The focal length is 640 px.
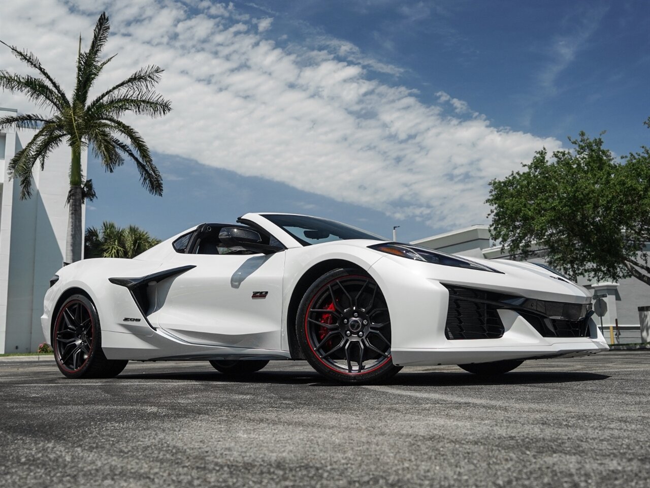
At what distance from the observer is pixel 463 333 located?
13.0ft

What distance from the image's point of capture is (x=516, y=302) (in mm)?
4016

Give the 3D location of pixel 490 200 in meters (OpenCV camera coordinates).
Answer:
(6.80, -1.79, 26.39)

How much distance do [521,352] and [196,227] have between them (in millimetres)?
3032

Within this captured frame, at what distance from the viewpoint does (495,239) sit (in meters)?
26.7

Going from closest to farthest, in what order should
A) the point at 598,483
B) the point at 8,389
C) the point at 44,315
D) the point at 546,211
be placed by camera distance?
1. the point at 598,483
2. the point at 8,389
3. the point at 44,315
4. the point at 546,211

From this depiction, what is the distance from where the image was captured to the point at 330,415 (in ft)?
8.63

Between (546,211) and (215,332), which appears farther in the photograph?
(546,211)

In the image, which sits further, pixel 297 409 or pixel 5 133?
pixel 5 133

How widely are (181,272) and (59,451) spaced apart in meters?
3.37

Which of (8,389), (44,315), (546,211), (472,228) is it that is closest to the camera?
(8,389)

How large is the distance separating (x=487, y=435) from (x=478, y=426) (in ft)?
0.66

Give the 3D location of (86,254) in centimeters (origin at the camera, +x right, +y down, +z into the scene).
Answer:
(-1305, 57, 3506)

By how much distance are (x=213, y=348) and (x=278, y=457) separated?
3.22 m

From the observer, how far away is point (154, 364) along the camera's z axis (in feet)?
34.0

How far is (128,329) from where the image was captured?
5375 mm

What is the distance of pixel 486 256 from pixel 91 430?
4105 cm

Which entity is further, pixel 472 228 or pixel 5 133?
pixel 472 228

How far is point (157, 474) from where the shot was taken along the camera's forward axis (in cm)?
158

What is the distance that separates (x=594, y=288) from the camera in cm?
3612

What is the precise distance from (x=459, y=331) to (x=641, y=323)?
84.0 feet

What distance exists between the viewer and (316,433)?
213cm

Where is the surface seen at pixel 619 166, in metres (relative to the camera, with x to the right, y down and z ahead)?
(10.78, -2.84, 23.50)
